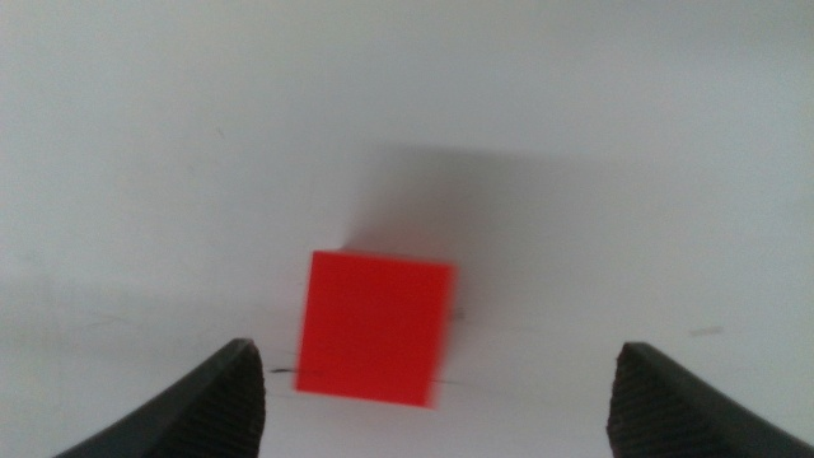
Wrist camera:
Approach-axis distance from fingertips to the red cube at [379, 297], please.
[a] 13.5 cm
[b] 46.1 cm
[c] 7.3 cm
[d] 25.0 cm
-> c
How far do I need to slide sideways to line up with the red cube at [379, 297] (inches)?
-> 0.6 in to the left
